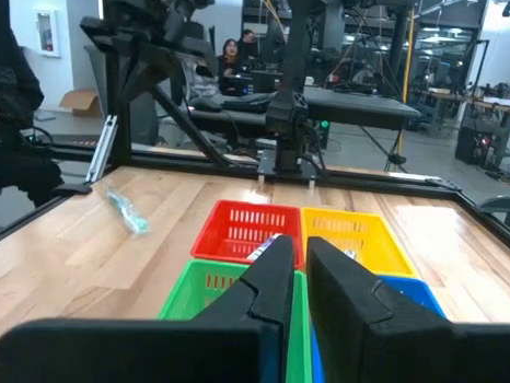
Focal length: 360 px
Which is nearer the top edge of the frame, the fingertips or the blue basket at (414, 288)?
The fingertips are closer to the top edge than the blue basket at (414, 288).

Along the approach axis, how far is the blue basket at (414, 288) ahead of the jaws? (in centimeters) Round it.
Something like 19 centimeters.

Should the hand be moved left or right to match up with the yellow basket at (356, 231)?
Right, judging by the image.

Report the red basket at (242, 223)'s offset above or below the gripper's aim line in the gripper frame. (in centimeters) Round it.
Go 16 centimeters down.

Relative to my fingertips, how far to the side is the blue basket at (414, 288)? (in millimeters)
My estimate is 124 millimeters right.

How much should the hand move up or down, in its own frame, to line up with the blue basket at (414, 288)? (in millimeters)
The gripper should go 151 millimeters down.

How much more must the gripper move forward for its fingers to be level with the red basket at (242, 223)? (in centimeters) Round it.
35 centimeters.

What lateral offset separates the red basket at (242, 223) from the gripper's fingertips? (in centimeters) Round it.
Around 5 centimeters left.

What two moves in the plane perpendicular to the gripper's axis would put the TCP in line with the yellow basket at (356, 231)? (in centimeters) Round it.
Go 10 centimeters right and 17 centimeters down.

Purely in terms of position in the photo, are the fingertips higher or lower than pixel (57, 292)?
In the photo, the fingertips appear higher than pixel (57, 292).

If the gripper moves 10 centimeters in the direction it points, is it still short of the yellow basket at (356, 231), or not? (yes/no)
yes

